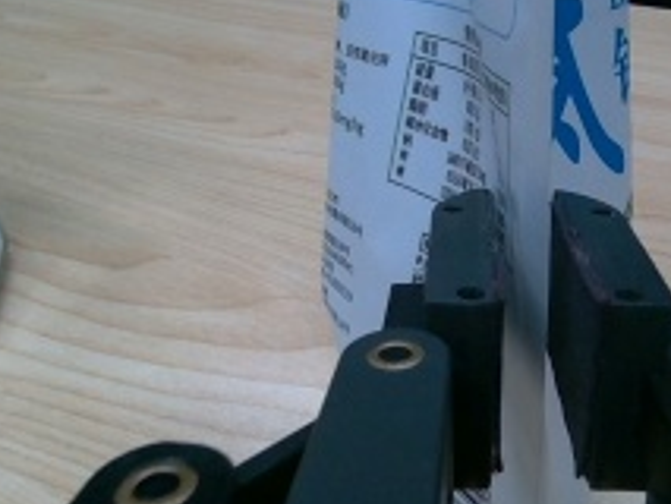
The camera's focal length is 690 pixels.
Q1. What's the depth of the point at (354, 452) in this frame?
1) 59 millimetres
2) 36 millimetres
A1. 1

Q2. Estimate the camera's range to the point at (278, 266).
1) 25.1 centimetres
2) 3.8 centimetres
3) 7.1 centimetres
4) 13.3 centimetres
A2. 1

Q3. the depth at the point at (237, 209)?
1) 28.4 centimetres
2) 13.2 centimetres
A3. 1

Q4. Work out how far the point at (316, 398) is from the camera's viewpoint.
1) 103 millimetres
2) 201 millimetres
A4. 2

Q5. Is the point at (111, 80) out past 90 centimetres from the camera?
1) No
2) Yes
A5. 1

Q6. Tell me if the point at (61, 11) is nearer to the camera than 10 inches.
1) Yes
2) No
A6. 2

